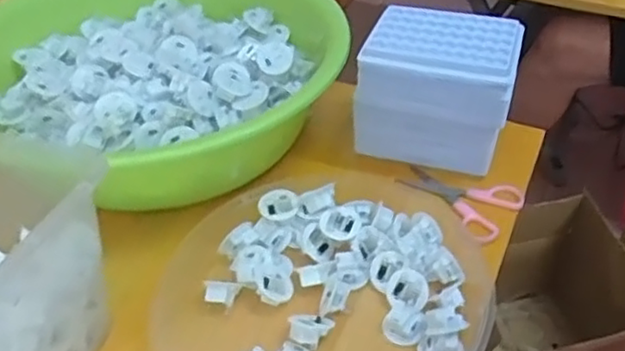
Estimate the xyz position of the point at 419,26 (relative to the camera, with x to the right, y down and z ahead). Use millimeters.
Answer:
(93, -129, 556)

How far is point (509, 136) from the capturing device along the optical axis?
2.182 ft

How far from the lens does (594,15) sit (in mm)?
873

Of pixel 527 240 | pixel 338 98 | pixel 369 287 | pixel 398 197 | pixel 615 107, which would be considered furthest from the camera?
pixel 615 107

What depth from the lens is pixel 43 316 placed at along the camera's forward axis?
0.424 meters

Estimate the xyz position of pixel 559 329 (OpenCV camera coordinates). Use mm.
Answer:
(387, 241, 981)

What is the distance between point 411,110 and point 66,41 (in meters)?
0.355

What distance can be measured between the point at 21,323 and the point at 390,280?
0.791 ft

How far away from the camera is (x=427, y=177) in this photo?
0.600m

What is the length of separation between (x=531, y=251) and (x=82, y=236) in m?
0.729

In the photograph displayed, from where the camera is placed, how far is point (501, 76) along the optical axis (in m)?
0.503

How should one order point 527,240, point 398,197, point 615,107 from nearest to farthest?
point 398,197 < point 527,240 < point 615,107

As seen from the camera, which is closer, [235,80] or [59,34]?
[235,80]

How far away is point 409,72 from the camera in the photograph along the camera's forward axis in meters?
0.526

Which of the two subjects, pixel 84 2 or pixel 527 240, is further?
pixel 527 240

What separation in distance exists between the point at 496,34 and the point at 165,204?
0.315 meters

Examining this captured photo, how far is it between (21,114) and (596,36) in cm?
73.6

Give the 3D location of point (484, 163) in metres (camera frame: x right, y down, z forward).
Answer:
(0.155, -0.011, 0.571)

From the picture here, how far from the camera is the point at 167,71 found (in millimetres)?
588

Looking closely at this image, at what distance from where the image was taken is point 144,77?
23.48 inches

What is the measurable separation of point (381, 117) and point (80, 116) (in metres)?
0.251

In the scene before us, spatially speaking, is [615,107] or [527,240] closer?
[527,240]

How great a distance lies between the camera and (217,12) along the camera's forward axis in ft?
2.376
